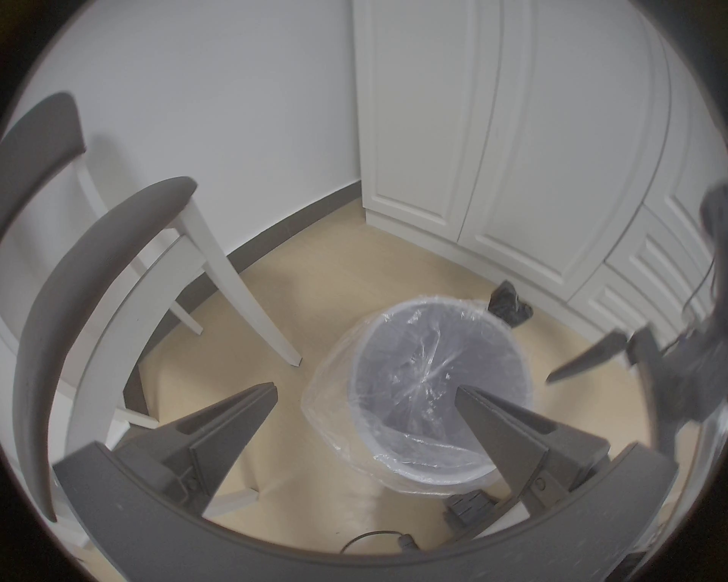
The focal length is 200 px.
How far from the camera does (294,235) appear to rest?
0.81 metres

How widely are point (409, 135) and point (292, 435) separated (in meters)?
0.81

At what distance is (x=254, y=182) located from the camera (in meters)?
0.56

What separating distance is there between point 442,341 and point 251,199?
70.9 centimetres

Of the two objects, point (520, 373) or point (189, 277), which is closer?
point (189, 277)

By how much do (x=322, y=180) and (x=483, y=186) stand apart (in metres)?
0.64

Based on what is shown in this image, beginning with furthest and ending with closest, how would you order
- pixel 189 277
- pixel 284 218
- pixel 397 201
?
pixel 284 218 > pixel 397 201 > pixel 189 277

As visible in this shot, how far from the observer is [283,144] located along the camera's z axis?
55.2 centimetres

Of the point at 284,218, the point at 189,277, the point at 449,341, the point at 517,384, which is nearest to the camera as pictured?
the point at 189,277

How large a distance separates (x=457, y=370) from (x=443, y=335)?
66 millimetres

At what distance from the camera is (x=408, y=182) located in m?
0.56

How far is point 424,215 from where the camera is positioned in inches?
23.96

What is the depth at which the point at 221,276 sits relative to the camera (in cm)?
21.1

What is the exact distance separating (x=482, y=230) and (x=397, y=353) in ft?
1.53

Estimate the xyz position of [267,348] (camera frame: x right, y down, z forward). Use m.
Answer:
(-0.260, 0.153, 0.487)

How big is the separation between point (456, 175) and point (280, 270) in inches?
25.40

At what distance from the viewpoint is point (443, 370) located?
0.943ft

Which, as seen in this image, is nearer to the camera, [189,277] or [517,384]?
[189,277]

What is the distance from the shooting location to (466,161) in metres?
0.41

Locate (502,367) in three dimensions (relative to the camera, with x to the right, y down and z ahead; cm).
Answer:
(19.7, 10.8, 23.2)

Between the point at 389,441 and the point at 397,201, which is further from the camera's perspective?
the point at 397,201

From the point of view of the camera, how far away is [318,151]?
675mm

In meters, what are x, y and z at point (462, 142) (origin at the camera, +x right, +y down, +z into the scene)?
(0.245, -0.371, 0.379)
